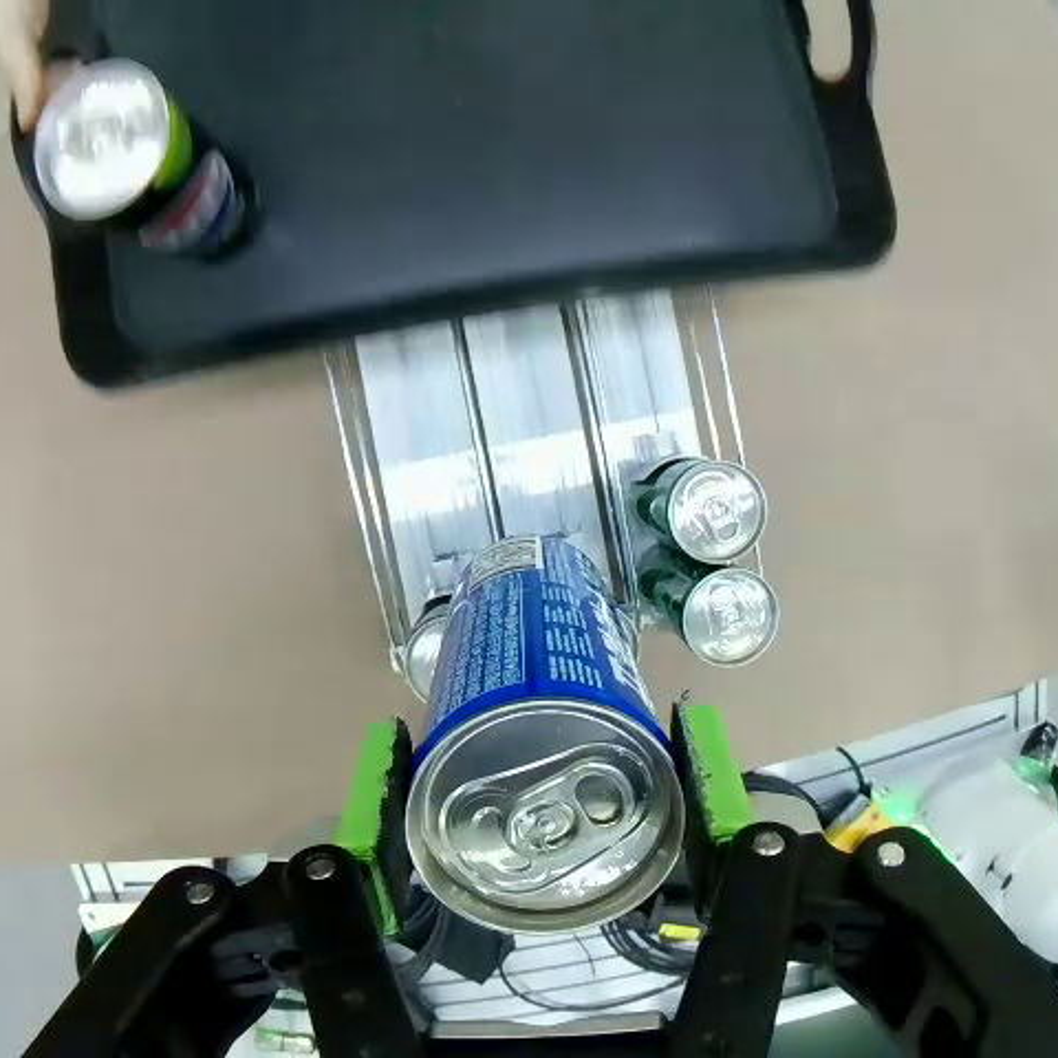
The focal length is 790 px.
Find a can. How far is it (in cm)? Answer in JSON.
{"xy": [706, 505], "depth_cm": 39.2}
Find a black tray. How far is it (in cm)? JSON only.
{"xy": [450, 155], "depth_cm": 47.9}
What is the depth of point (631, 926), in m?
0.69
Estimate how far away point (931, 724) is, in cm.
71.1
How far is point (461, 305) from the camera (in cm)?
49.8
